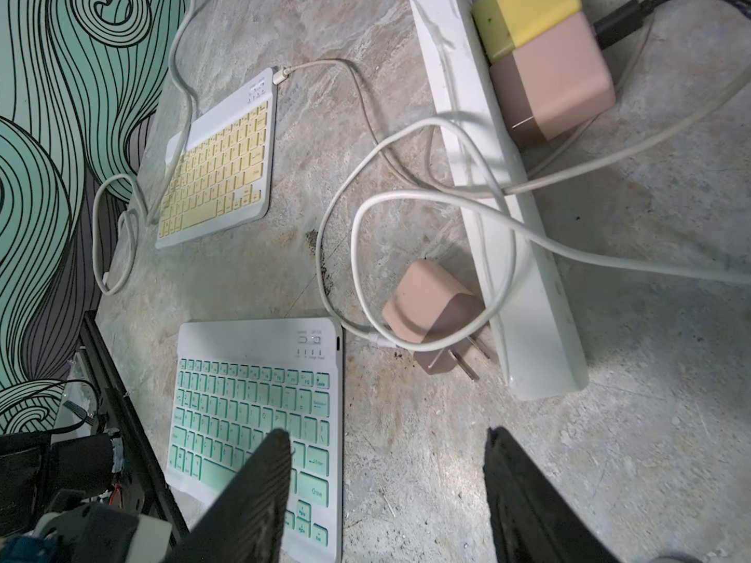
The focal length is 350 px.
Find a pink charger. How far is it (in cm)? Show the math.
Position in the image: (552, 79)
Edge pixels: (530, 40), (573, 127)
Size in pixels = sqrt((573 - 530)**2 + (127 - 40)**2) = 97 px
Real size ~ 4.4 cm
Distance = focal length * real size / size in pixels = 350 * 4.4 / 97 = 15.9 cm
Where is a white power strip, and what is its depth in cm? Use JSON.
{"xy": [538, 345], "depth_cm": 13.1}
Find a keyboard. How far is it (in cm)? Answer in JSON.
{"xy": [258, 371], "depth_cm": 29.5}
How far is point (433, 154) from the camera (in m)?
0.223
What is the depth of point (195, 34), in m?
0.518
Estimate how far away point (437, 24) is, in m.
0.184
